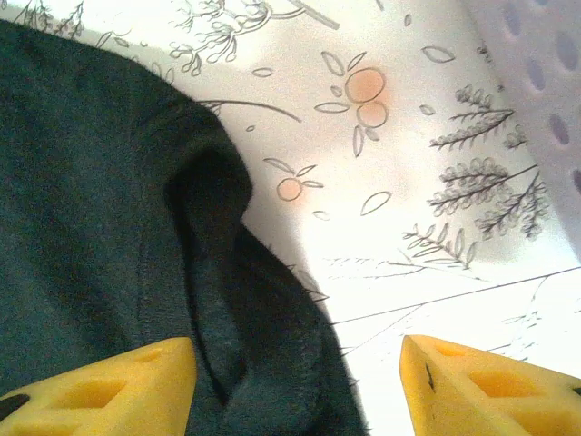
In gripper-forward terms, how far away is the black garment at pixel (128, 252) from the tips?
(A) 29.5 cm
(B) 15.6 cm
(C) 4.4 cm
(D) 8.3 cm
C
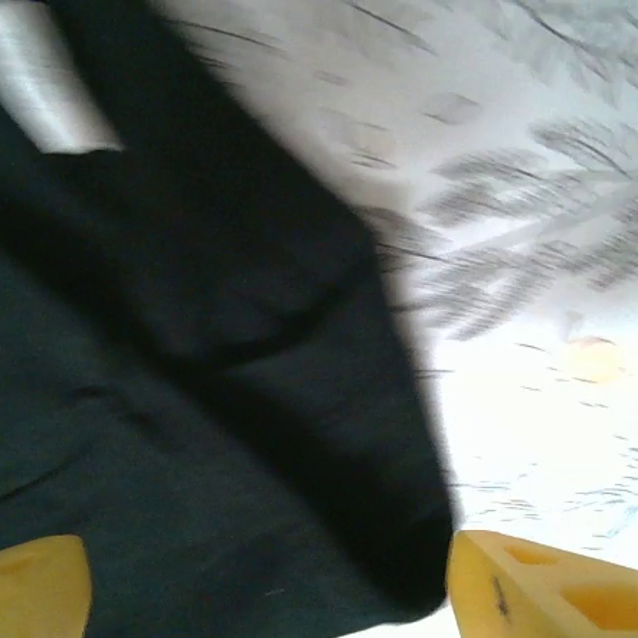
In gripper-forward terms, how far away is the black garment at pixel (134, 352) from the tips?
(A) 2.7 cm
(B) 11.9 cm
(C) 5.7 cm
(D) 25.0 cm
C
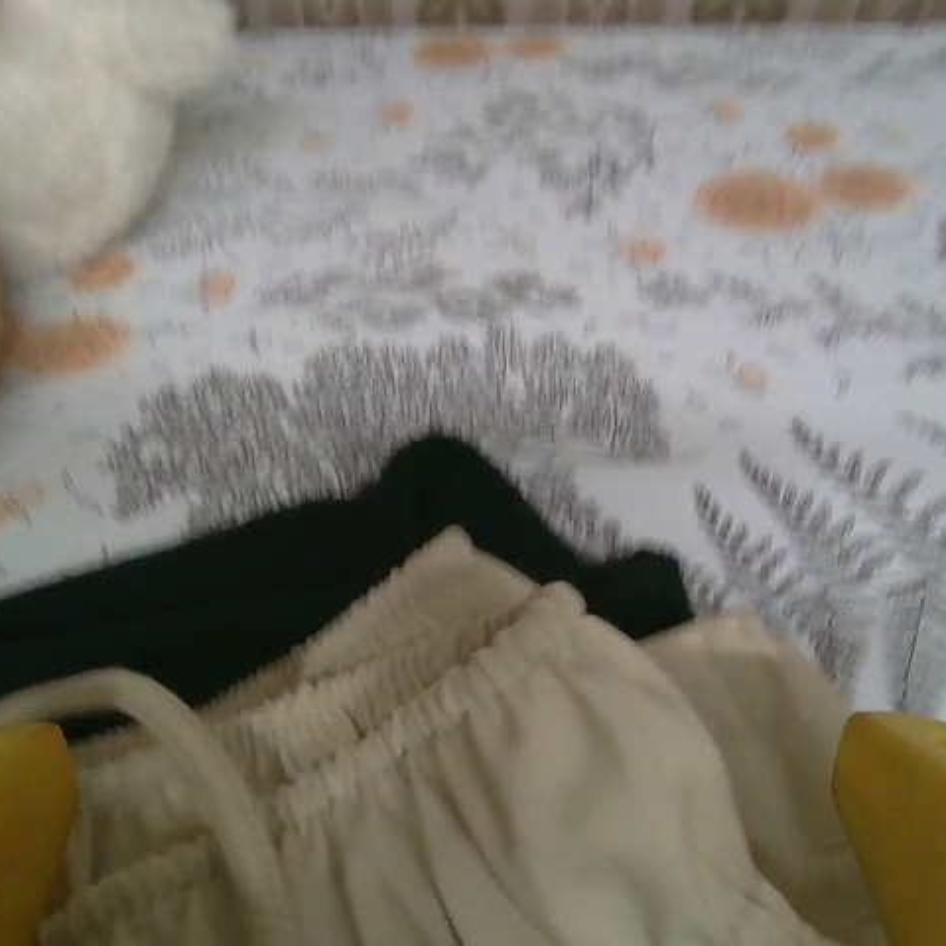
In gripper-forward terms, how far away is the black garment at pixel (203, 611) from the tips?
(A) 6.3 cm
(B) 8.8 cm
A
